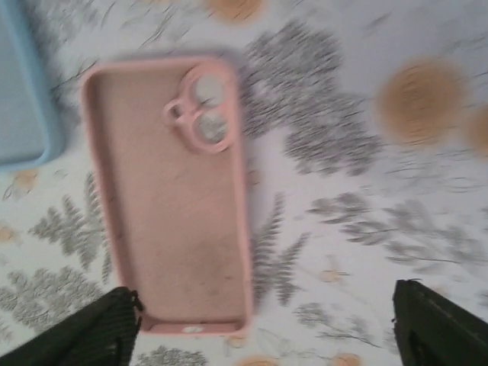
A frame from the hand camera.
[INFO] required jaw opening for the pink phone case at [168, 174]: 7.8 centimeters
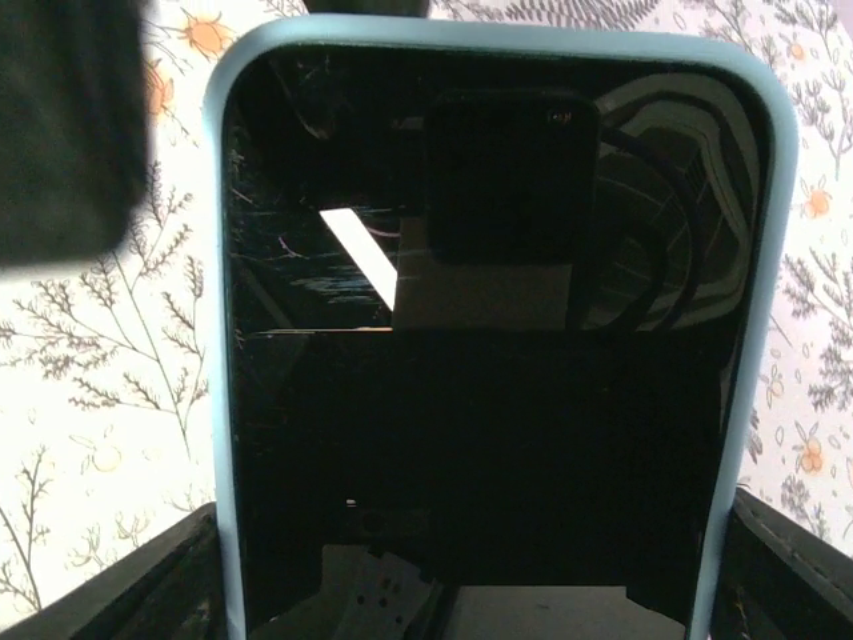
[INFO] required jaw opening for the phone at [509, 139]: 2.1 centimeters
